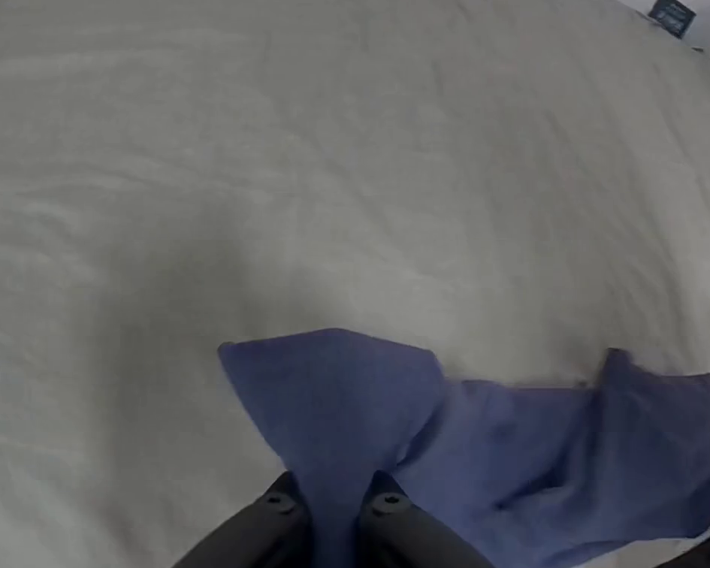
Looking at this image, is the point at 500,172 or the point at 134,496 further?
the point at 500,172

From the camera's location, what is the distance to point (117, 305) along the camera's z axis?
0.786ft

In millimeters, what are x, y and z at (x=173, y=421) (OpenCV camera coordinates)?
(-103, 78, 221)

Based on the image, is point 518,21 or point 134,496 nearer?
point 134,496

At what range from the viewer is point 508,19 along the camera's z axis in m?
0.56

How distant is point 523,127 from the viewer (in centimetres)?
42.2

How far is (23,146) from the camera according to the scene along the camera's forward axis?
268mm

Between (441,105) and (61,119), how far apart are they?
1.161 ft

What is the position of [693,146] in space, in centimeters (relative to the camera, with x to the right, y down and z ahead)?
(58.0, -23.5, 55.8)

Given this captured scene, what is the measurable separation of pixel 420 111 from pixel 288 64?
5.35 inches

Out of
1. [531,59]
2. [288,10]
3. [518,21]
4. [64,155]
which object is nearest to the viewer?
[64,155]

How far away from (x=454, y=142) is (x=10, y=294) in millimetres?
383

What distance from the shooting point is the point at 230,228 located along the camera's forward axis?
28.3 cm

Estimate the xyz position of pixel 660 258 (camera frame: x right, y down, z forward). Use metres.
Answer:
(0.340, -0.030, 0.398)

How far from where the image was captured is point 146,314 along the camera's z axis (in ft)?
0.80

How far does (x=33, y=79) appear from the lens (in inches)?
11.79

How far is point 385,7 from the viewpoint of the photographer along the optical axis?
0.48 metres

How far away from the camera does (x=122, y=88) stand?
12.47 inches

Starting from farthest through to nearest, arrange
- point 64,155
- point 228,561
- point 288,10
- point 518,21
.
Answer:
point 518,21
point 288,10
point 64,155
point 228,561

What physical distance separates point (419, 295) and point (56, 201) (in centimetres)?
27.3

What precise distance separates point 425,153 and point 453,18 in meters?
0.30

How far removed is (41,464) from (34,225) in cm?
16.4

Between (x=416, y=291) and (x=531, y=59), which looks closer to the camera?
(x=416, y=291)
